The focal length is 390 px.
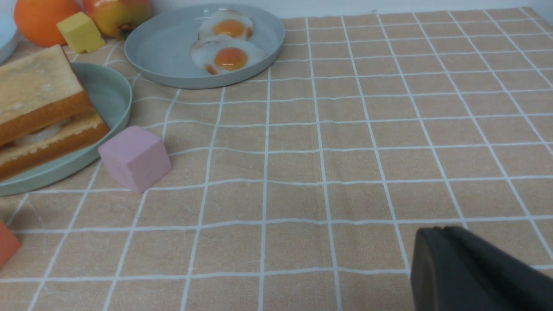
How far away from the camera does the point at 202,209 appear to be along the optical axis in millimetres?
299

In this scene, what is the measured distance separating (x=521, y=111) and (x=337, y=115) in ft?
0.56

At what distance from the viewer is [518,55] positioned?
1.464 ft

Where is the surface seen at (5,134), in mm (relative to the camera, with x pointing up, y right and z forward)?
(22, -223, 314)

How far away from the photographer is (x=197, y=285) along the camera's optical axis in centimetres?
25.3

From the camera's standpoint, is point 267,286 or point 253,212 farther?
point 253,212

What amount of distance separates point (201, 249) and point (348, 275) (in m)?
0.10

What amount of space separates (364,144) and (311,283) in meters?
0.14

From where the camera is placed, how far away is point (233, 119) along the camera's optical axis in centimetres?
38.2

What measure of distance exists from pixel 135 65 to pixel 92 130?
10.7cm

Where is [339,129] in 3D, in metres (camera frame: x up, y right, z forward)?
(0.030, 0.051, 0.363)

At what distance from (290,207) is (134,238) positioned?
115 mm

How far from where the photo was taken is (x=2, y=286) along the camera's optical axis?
0.26m

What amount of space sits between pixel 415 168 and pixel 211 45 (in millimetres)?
278

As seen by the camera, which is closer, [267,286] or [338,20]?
[267,286]

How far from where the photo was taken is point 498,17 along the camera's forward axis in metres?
0.52

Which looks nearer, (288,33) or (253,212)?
(253,212)

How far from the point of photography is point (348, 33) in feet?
1.65

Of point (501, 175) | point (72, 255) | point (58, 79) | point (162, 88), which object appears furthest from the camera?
point (162, 88)

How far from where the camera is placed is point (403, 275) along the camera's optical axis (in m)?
0.25

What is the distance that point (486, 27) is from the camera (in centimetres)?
49.9

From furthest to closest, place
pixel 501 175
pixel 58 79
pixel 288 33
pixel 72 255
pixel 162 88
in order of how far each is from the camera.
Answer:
1. pixel 288 33
2. pixel 162 88
3. pixel 58 79
4. pixel 501 175
5. pixel 72 255

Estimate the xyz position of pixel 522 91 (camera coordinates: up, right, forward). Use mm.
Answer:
(71, 238, 394)
